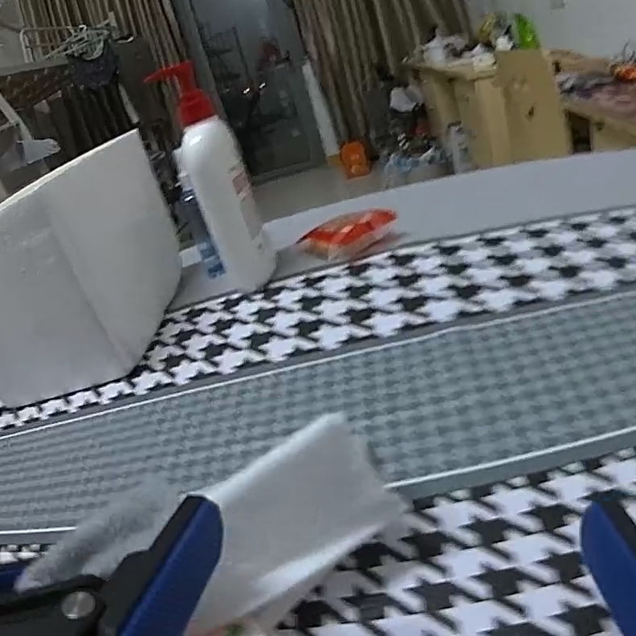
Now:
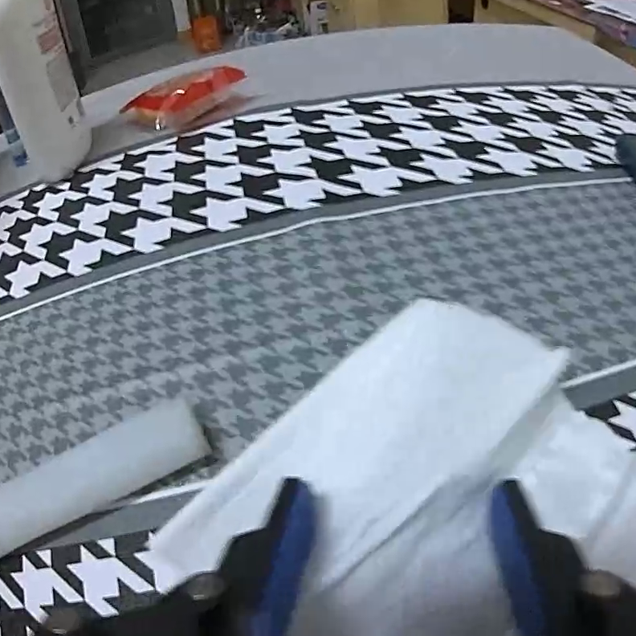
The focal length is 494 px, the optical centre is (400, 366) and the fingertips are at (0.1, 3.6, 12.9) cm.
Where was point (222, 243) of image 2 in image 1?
[386, 344]
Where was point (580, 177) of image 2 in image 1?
out of view
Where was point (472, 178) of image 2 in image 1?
[567, 295]
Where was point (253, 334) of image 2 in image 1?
[406, 402]
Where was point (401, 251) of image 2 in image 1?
[511, 349]
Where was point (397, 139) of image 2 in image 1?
[514, 267]
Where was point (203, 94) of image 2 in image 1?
[365, 231]
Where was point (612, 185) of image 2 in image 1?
out of view
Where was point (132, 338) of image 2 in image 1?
[320, 403]
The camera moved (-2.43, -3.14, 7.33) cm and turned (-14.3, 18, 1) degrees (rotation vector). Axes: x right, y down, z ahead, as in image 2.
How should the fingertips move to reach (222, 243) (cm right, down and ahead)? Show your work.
Same point in image 1: (386, 344)
Lens distortion: too large to triangulate
Depth ≈ 19.2 cm
Right of the camera ≈ -7.4 cm
Down from the camera ≈ -5.1 cm
Offset = (right, down, depth) - fingertips = (-7.4, -5.1, 19.2) - (0.1, 3.6, 12.9) = (-7.5, -8.7, 6.3) cm
Between the fingers? no
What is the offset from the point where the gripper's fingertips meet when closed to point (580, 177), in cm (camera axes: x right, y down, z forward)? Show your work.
Same point in image 1: out of view, so can't triangulate
Depth ≈ 22.7 cm
Right of the camera ≈ 9.2 cm
Down from the camera ≈ -9.7 cm
Offset = (right, down, depth) - fingertips = (9.2, -9.7, 22.7) - (0.1, 3.6, 12.9) = (9.1, -13.3, 9.8) cm
Between the fingers? no
